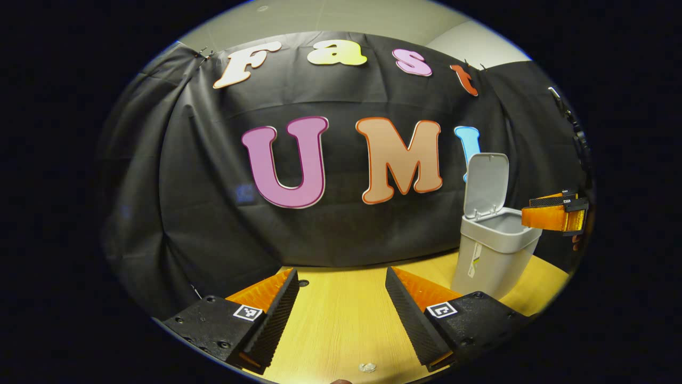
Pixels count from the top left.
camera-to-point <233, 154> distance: 471mm
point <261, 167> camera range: 481mm
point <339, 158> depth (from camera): 493mm
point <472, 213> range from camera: 366mm
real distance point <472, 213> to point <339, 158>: 428mm
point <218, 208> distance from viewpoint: 464mm
